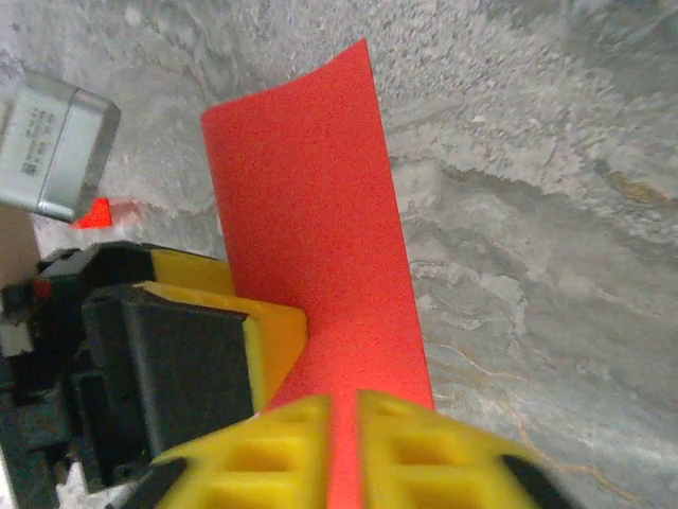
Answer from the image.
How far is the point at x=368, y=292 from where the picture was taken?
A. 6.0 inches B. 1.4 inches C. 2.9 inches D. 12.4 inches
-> A.
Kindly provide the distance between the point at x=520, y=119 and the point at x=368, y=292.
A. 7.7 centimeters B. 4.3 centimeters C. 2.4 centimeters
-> A.
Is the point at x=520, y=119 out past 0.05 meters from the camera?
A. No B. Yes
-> B.
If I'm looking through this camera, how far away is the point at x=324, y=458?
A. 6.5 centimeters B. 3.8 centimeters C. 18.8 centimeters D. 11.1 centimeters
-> A.
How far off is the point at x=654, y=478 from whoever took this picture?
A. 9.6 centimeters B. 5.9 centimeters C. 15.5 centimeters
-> A.
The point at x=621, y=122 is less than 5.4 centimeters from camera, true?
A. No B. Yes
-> A.
